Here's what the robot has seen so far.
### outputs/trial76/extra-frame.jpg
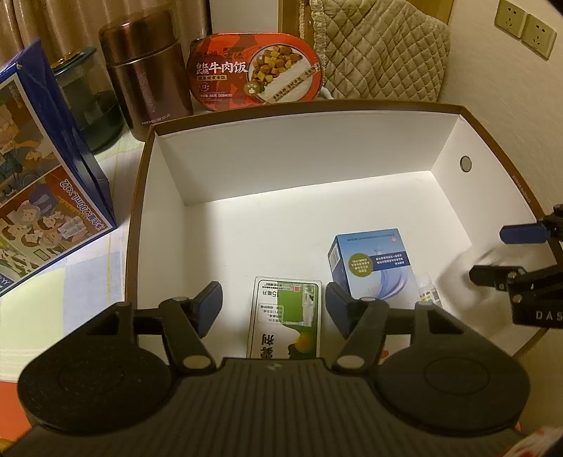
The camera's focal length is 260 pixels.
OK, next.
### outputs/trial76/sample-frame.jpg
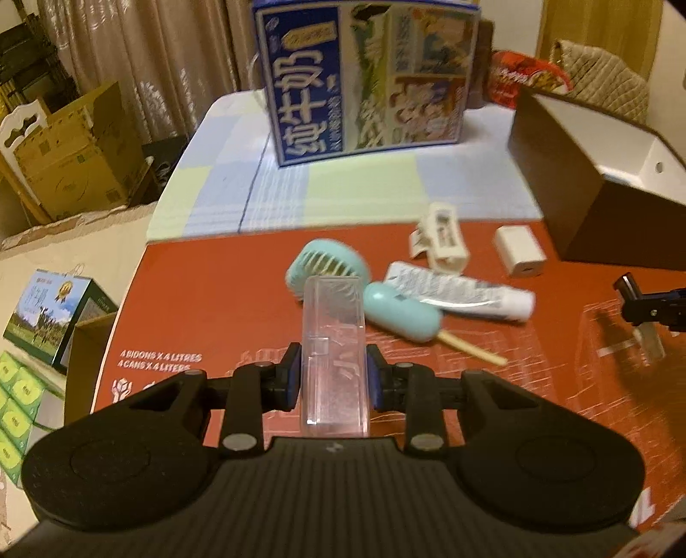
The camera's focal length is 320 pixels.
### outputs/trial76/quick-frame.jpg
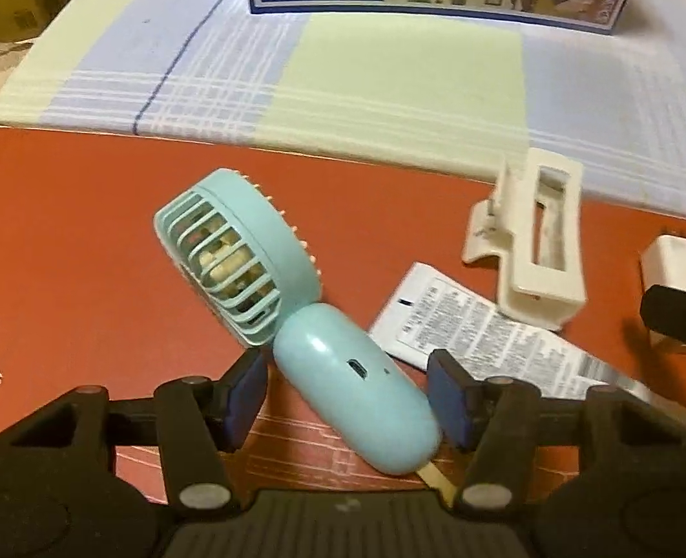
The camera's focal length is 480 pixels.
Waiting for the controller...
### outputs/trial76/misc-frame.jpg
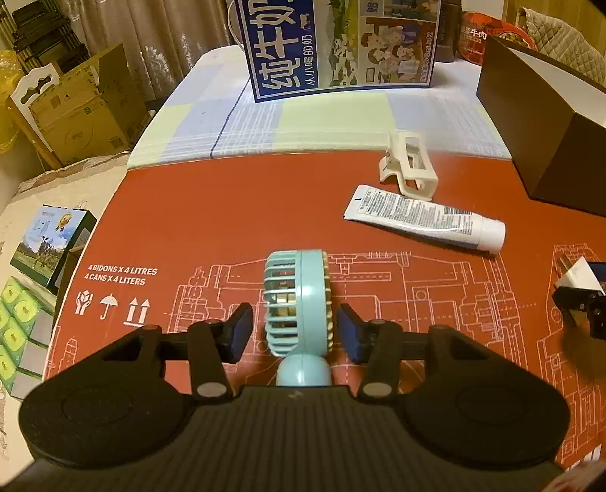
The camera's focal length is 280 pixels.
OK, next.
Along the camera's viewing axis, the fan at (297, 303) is 12.7 cm out.
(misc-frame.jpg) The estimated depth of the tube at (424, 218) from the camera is 21.7 cm.
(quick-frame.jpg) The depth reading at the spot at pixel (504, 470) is 6.9 cm.
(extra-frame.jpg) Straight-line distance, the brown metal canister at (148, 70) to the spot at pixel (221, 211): 21.8 cm.
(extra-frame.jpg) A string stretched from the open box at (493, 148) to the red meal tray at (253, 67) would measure 33.6 cm.
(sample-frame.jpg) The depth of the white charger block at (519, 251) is 28.3 cm.
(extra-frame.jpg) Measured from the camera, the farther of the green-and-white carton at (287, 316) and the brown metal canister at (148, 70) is the brown metal canister.
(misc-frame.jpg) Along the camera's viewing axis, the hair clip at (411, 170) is 22.3 cm out.
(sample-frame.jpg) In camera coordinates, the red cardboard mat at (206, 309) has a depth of 28.9 cm.
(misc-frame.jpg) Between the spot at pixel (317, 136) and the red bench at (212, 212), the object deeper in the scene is the spot at pixel (317, 136).
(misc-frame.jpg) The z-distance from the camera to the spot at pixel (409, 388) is 15.3 cm.
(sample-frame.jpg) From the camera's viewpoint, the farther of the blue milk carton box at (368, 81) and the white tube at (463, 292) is the blue milk carton box.
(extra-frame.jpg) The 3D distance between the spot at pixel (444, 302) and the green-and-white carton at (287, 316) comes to 17.6 cm.
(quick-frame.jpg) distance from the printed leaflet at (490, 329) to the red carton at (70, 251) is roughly 19.8 cm
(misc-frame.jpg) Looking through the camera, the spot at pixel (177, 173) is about 30.2 cm away.
